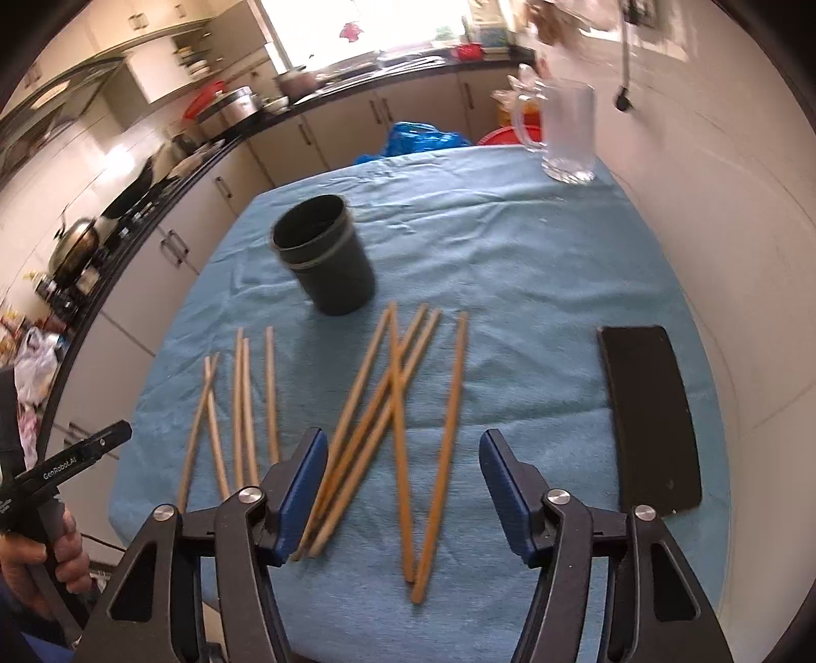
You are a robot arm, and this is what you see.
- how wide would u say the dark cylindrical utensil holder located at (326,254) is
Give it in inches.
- 2.7 inches.
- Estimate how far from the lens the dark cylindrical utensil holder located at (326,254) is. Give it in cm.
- 25.1 centimeters.
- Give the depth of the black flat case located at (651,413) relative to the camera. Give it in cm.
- 17.9 centimeters.
